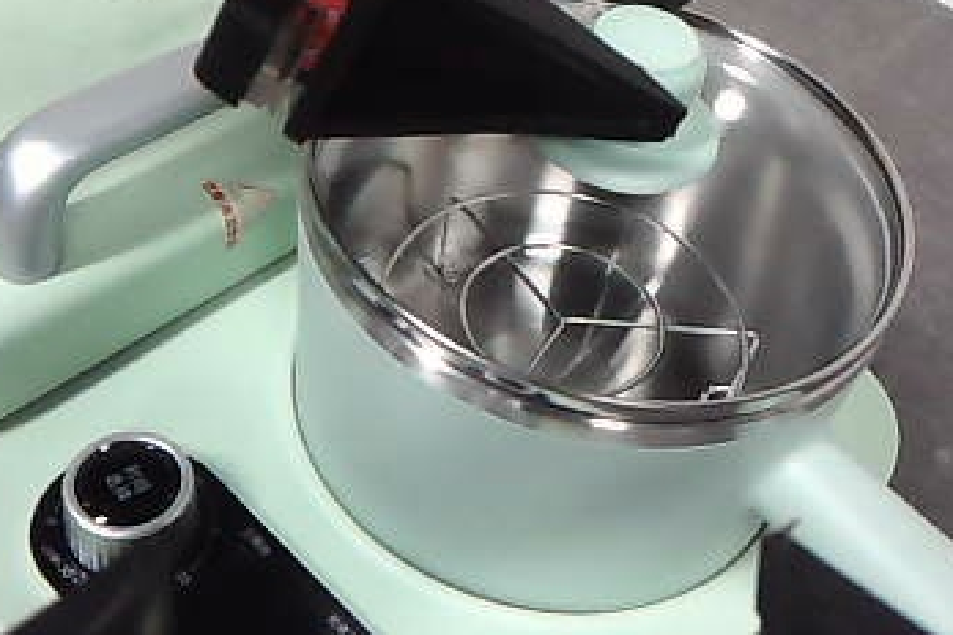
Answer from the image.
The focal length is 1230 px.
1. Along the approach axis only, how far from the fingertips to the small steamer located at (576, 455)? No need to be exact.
6 in
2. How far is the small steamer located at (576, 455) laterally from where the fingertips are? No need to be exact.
right: 1 in
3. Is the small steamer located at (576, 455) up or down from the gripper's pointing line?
down
